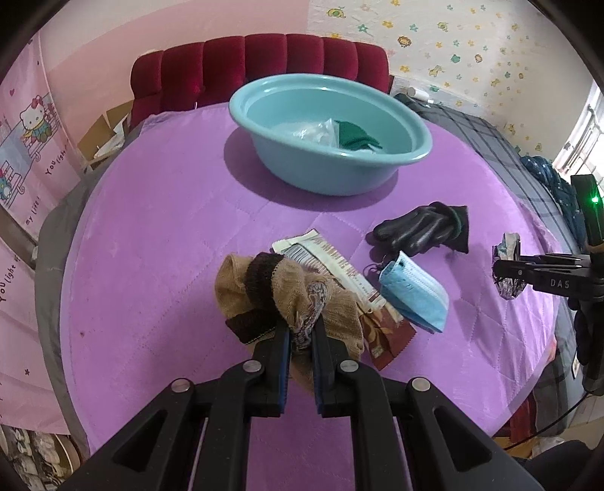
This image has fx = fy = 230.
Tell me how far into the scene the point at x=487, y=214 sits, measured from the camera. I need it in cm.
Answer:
roughly 30.7 cm
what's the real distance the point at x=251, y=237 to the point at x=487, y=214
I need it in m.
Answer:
roughly 0.399 m
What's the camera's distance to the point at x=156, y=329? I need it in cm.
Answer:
roughly 18.5 cm
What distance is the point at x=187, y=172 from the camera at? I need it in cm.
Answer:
roughly 28.6 cm
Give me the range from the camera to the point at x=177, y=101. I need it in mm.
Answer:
roughly 721 mm
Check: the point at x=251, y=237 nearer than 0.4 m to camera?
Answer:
yes
